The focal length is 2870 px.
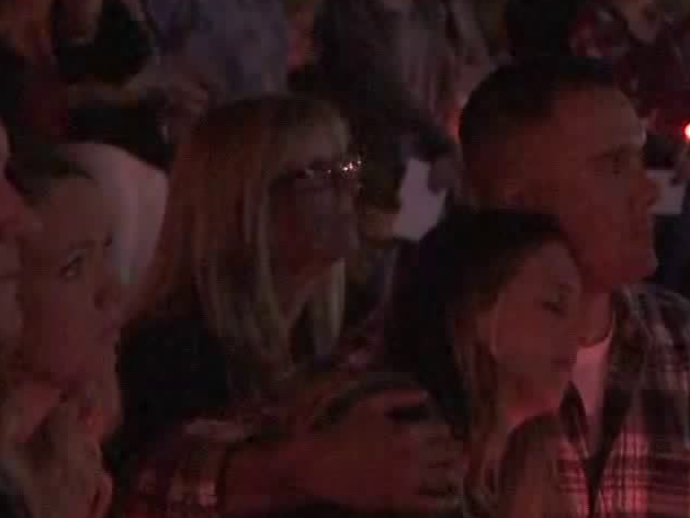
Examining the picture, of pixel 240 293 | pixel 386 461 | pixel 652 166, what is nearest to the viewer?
pixel 386 461

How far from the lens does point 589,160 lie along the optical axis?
454 centimetres

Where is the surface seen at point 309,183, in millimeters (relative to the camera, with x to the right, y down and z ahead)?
(-55, -119, 4571)

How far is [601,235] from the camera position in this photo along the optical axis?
14.8ft

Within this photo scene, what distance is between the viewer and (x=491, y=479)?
166 inches

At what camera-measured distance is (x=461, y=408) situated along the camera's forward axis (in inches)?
166

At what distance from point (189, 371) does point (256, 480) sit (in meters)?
0.57

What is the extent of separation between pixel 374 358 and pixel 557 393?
0.28 meters

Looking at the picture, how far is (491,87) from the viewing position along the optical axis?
4.72 meters

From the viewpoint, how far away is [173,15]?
814cm

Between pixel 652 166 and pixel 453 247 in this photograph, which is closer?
pixel 453 247

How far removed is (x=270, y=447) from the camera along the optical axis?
3.85 metres

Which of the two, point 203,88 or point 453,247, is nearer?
point 453,247

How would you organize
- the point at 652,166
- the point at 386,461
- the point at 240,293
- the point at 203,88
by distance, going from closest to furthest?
the point at 386,461
the point at 240,293
the point at 203,88
the point at 652,166

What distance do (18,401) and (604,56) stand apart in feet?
18.9

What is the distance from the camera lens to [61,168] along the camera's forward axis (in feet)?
12.7

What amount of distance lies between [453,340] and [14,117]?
302 cm

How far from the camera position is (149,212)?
643cm

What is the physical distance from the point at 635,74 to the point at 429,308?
5.02 metres

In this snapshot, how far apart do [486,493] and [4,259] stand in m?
1.97

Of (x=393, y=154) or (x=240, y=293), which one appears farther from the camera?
(x=393, y=154)

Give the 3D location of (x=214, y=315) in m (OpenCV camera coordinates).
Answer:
(-0.20, 0.09, 4.44)

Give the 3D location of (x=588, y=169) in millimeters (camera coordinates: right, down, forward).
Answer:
(384, -142, 4533)
